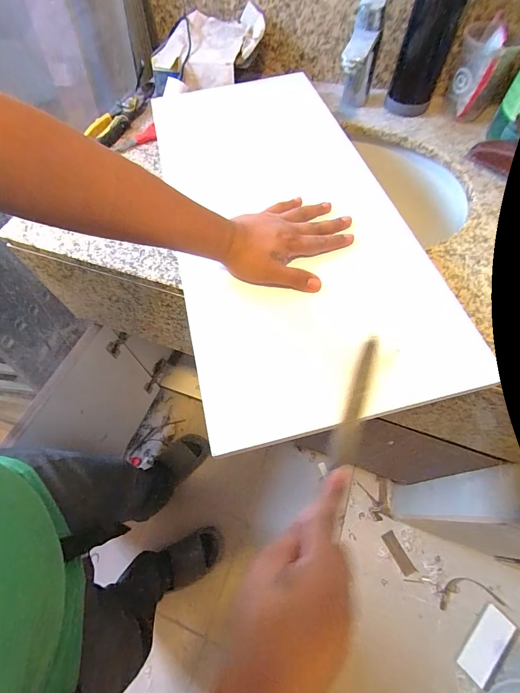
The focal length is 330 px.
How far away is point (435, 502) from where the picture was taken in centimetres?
85.4

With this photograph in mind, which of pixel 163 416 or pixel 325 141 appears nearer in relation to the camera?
pixel 325 141

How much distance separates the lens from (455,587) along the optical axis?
1.037 metres

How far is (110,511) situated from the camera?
2.002 feet

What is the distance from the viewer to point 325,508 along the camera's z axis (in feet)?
0.928

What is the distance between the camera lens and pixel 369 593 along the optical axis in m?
1.080

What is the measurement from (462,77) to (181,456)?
1.205 m

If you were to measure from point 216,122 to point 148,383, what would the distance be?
30.57 inches

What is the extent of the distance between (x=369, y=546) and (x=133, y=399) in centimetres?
86.9

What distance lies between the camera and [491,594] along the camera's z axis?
40.38 inches

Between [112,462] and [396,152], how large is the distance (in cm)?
81.8

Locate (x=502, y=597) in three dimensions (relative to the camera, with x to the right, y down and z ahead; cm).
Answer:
(68.9, 71.2, 101.8)

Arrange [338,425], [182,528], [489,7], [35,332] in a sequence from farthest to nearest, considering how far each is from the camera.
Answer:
[182,528] → [35,332] → [489,7] → [338,425]

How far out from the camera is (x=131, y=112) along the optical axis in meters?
0.619

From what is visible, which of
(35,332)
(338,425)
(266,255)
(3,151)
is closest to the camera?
(3,151)

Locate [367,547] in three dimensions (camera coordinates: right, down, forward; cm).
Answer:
(33.0, 62.0, 108.4)

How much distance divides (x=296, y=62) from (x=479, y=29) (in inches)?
12.85

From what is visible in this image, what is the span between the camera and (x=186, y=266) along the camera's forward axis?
45.4 cm

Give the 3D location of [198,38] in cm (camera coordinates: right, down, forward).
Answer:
(-12.7, -63.0, 61.8)

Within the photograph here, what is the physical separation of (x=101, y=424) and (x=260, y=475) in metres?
0.559

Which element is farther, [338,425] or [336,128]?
[336,128]

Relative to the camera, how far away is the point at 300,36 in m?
0.620
